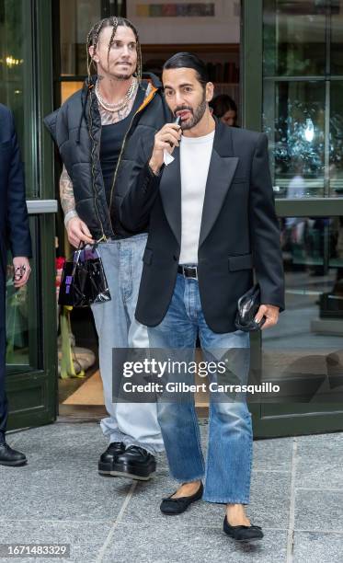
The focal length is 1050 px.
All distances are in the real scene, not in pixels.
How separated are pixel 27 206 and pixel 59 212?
347 centimetres

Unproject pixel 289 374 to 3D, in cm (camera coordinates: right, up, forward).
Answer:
(70, -55, 619)

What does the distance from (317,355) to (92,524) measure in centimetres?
217

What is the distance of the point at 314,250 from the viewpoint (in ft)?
21.5

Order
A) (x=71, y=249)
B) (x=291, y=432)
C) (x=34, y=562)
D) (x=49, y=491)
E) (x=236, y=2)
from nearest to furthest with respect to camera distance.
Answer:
(x=34, y=562) < (x=49, y=491) < (x=291, y=432) < (x=71, y=249) < (x=236, y=2)

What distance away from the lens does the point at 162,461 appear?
18.2ft

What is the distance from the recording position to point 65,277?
16.7 feet

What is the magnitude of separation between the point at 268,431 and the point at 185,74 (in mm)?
2495

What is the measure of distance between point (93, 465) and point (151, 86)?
199 cm

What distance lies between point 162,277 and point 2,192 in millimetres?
1340

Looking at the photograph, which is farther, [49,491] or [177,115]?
[49,491]

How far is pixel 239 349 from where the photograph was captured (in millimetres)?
4406

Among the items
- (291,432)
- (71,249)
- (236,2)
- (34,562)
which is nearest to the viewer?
(34,562)

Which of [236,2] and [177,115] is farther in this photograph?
[236,2]

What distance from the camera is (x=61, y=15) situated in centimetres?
867

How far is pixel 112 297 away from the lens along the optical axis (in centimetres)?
522

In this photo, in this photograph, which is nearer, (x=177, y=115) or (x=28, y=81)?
(x=177, y=115)

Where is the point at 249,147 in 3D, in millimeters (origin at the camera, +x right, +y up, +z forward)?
(329, 564, 4402)

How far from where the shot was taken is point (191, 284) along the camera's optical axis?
445cm

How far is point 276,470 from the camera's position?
5402mm

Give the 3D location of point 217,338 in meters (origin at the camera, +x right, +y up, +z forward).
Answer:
(0.19, -0.24, 4.40)

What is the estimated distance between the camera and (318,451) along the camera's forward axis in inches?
226

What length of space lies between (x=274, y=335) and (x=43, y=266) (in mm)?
1434
